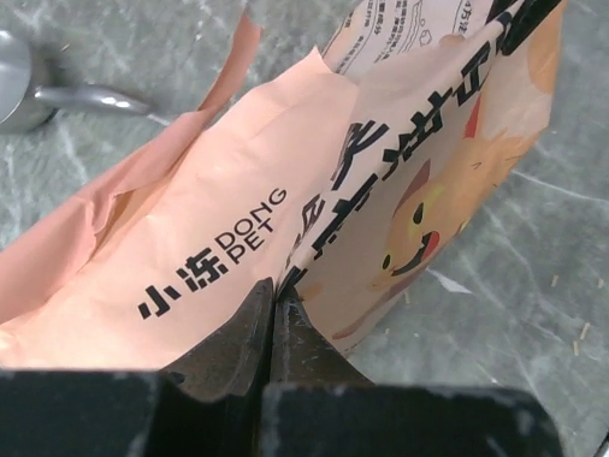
Prompt: Tell me how far into the scene the bag located at (276, 201) sits, measured from the camera.
Response: 17.7cm

Prompt: Is the spot at pixel (125, 254) located more distant from the camera compared to the spot at pixel (443, 371)?
Response: no

Prompt: How much distance separates the camera from the spot at pixel (101, 247)?
Response: 17.5cm

Prompt: Estimate depth: the spot at pixel (604, 129).
Response: 28.8cm

